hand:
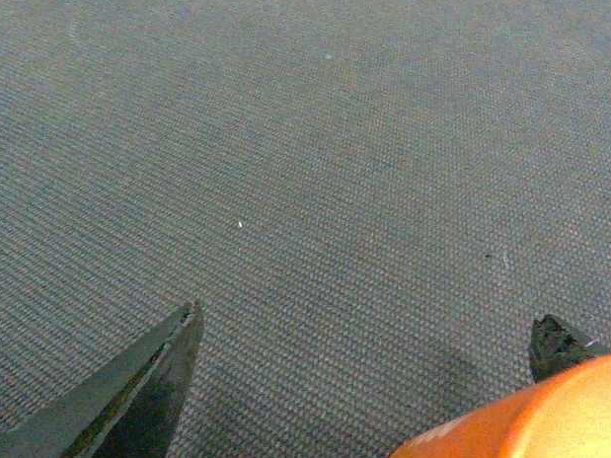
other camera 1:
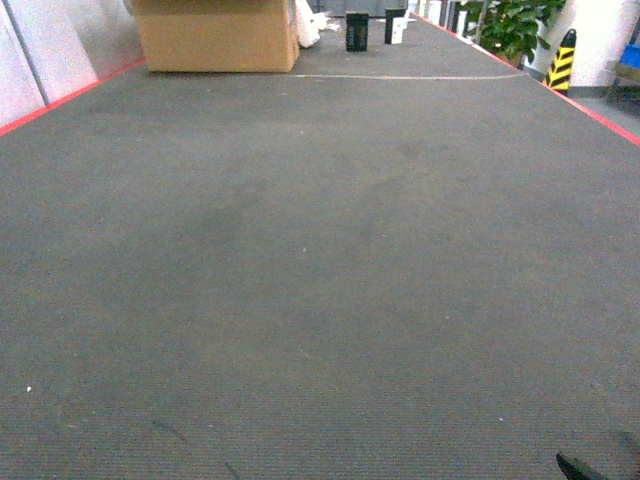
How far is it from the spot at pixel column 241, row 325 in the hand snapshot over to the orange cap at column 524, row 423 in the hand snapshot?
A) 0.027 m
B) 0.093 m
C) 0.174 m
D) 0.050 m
B
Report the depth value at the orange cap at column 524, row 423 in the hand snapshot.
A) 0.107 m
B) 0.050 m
B
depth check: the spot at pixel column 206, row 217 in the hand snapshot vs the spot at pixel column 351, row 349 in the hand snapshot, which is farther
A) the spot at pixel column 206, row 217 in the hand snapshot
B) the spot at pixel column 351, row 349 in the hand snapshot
A
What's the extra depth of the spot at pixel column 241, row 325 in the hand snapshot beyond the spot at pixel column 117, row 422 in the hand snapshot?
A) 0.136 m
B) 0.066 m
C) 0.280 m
B
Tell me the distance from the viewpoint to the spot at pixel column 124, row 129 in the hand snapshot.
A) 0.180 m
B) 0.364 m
A
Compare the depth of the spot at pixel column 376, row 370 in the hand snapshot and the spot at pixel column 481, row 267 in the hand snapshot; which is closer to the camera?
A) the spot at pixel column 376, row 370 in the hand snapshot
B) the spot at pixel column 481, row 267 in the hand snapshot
A
